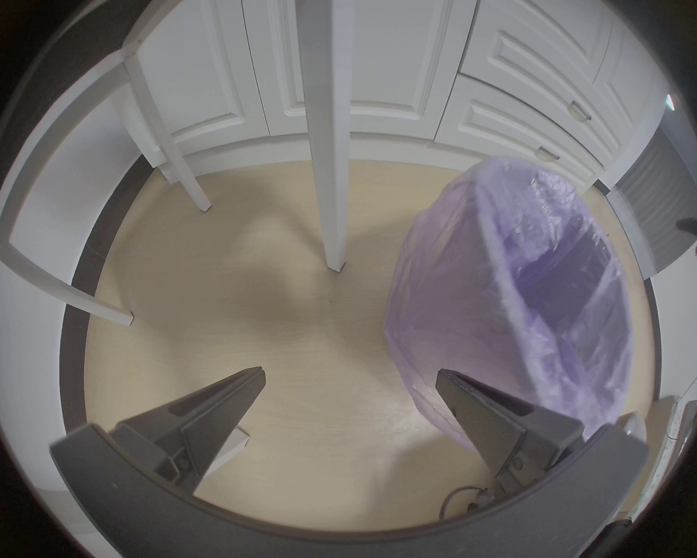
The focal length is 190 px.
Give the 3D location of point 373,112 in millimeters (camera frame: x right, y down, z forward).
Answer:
(55, -369, 328)

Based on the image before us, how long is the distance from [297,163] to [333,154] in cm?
40.0

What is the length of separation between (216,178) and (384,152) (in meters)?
0.473

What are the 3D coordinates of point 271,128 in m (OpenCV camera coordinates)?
(-0.178, -0.353, 0.344)

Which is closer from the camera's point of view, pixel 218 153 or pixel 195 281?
pixel 195 281

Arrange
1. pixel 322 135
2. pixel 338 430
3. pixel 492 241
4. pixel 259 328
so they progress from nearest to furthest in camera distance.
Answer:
1. pixel 492 241
2. pixel 322 135
3. pixel 338 430
4. pixel 259 328

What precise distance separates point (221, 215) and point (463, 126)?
0.621 meters

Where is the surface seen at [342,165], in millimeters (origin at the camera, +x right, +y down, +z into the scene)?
(-5, -100, 148)

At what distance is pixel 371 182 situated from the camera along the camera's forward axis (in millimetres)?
422

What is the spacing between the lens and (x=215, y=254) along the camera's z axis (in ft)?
1.100

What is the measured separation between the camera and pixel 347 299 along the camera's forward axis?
310 mm

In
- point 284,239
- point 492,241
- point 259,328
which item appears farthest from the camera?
point 284,239

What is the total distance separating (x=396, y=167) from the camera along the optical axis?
0.452m

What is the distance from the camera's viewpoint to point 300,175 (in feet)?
1.399

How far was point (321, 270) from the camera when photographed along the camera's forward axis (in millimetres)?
327

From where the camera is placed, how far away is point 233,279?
316 mm

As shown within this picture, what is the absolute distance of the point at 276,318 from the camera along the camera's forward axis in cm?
29.3

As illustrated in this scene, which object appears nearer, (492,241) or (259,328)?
(492,241)

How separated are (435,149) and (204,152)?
0.619 m

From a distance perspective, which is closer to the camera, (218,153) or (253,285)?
(253,285)

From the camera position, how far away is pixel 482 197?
0.083m

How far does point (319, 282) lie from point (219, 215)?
30.1 centimetres

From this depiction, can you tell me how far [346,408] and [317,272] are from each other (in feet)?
0.739
